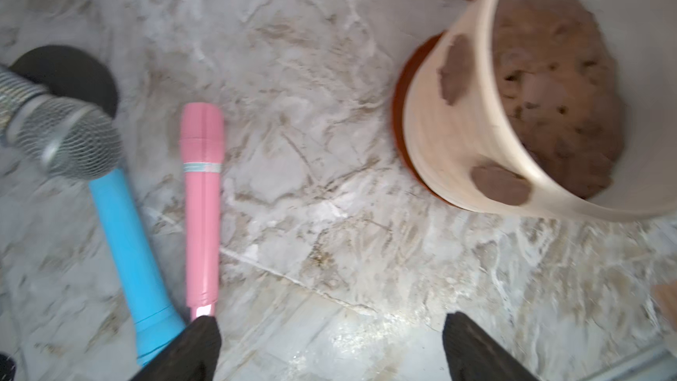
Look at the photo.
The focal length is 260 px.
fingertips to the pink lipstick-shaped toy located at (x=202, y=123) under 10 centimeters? no
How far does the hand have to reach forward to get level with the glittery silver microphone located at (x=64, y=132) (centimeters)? 9.0 centimeters
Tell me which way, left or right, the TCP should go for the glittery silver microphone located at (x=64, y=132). left
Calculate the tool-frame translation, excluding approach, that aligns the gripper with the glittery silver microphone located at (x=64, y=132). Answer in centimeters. 16.0 centimeters left / 4.1 centimeters up
